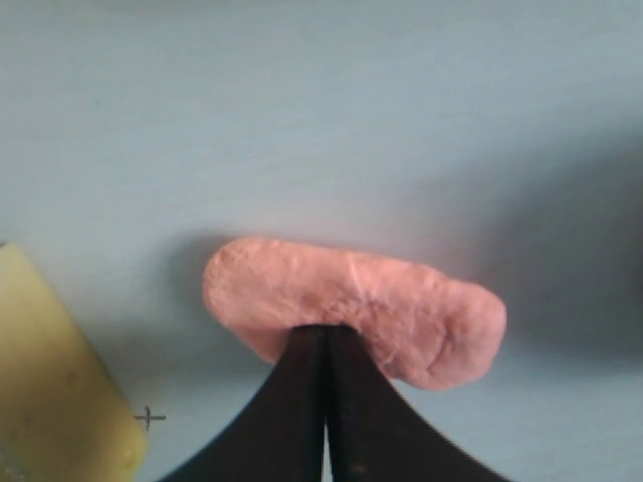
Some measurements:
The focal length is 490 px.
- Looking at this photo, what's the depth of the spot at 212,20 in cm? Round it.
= 10
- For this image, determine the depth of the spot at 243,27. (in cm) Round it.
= 10
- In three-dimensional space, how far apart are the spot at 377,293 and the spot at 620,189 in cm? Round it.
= 6
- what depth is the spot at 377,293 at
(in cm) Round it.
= 11
